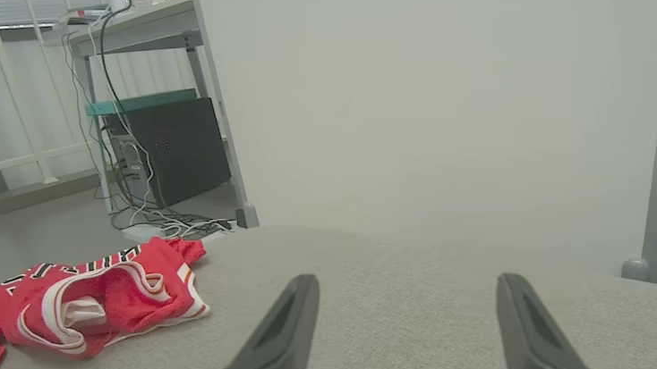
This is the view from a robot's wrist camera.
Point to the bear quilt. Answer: Not in frame
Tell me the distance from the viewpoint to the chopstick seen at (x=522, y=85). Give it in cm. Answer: Not in this picture
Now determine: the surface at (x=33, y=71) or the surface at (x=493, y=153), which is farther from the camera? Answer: The surface at (x=33, y=71)
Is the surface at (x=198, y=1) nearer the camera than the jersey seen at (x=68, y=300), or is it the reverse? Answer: The jersey seen at (x=68, y=300)
